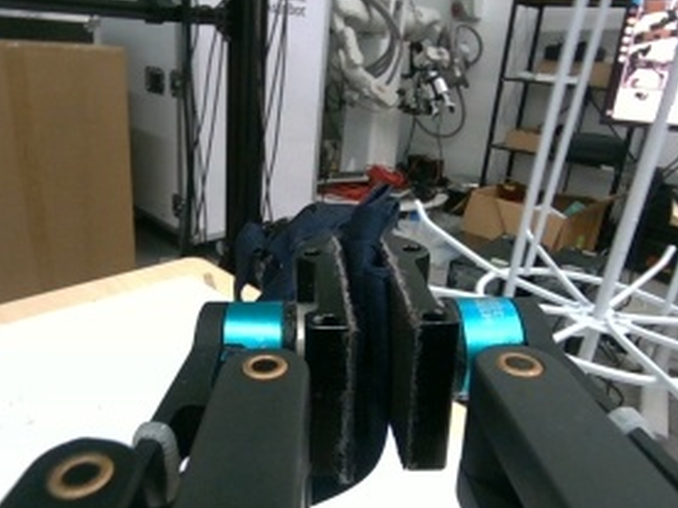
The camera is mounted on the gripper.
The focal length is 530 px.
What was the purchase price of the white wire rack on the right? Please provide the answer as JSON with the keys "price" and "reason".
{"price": null, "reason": "The price cannot be determined from the photograph."}
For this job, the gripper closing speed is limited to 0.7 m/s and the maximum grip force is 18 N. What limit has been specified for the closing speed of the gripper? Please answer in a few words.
0.7 m/s
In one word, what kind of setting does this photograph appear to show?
Laboratory
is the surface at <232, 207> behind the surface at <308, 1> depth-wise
No.
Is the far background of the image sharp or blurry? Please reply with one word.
Blurry
